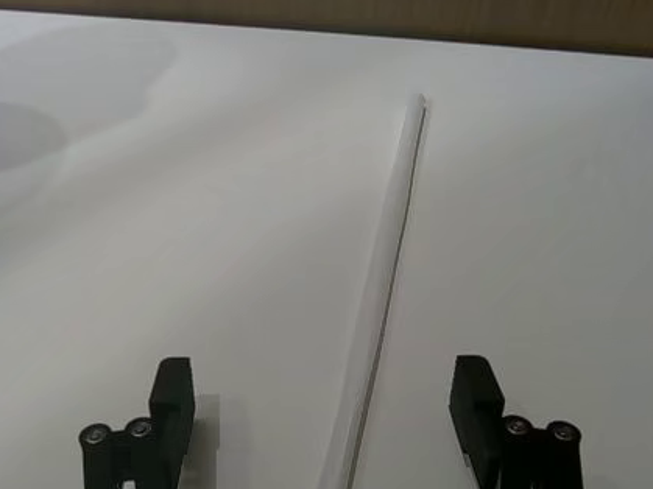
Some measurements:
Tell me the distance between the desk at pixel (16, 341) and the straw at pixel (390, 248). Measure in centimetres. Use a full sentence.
Taking depth into account, the desk at pixel (16, 341) and the straw at pixel (390, 248) are 13.3 centimeters apart.
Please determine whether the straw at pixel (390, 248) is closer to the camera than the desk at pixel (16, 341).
No.
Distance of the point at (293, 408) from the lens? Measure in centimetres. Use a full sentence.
The point at (293, 408) has a depth from the camera of 17.8 centimeters.
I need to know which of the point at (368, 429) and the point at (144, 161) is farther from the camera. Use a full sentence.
Between the point at (368, 429) and the point at (144, 161), the greater distance from the camera belongs to the point at (144, 161).
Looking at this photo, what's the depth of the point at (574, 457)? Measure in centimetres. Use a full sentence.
By my estimate, the point at (574, 457) is 14.5 centimeters from the camera.
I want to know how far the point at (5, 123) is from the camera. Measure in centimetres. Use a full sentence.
Measured from the camera, the point at (5, 123) is 27.6 centimeters away.
